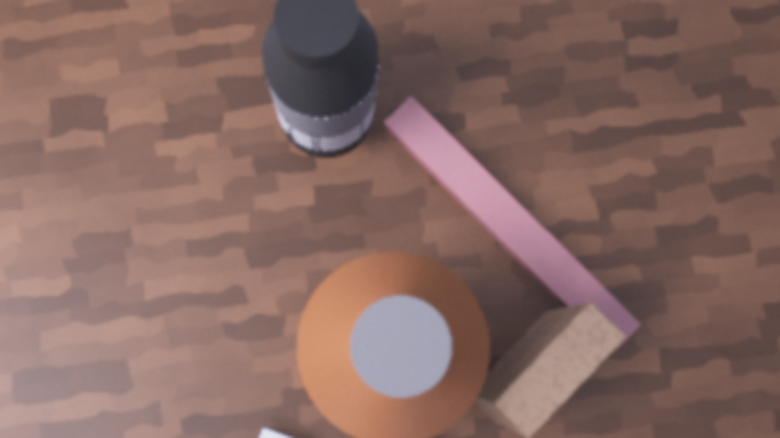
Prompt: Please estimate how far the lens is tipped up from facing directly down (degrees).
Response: 10

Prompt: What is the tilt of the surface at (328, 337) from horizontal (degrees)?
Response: 54

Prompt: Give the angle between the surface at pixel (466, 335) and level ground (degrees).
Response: 54

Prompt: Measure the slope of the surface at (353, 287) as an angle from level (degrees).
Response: 54

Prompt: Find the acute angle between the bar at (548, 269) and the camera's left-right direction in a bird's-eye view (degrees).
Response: 45

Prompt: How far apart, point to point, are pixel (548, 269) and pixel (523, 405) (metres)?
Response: 0.09

